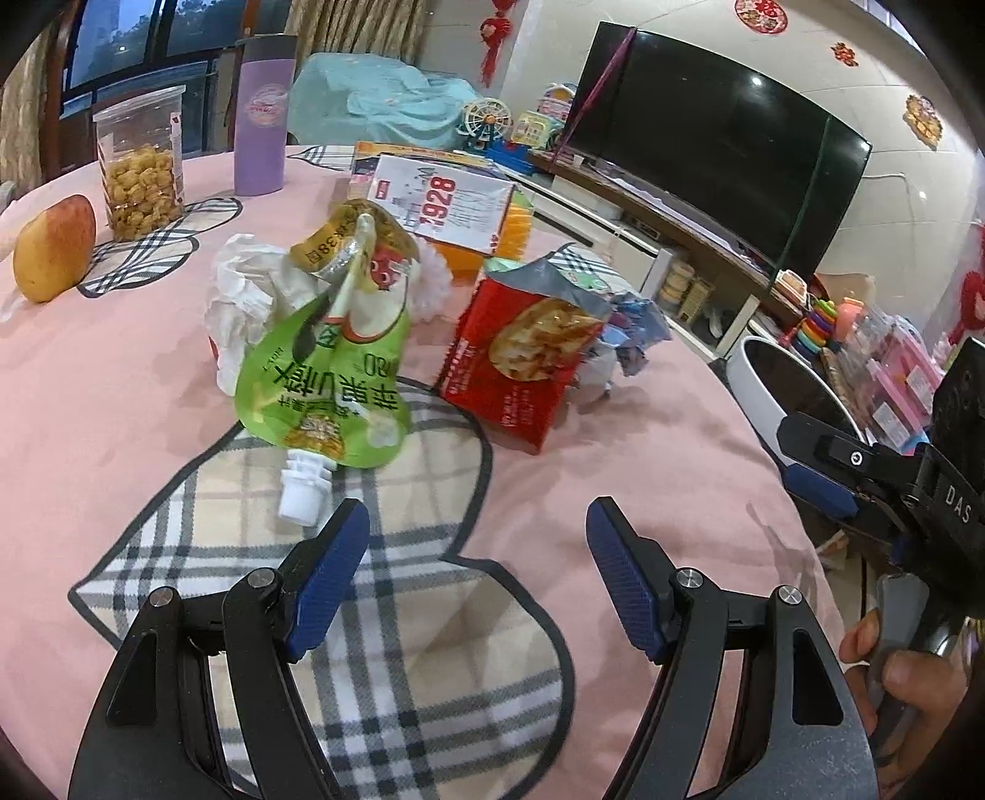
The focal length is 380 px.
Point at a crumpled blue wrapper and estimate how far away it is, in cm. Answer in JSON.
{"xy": [634, 326], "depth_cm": 19.6}
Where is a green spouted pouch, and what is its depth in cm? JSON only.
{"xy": [327, 393], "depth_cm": 13.9}
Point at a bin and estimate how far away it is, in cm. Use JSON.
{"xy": [795, 393], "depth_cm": 33.3}
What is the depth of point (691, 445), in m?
0.211
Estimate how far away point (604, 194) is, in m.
1.244
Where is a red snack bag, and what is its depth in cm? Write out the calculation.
Location: (523, 359)
Endpoints: (482, 418), (558, 272)
Apparent size = sqrt((558 - 482)**2 + (418 - 272)**2) = 165 px
Physical size ~ 7.3 cm
Distance = focal length * physical size / apparent size = 380 * 7.3 / 165 = 16.8 cm
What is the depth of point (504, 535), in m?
0.144
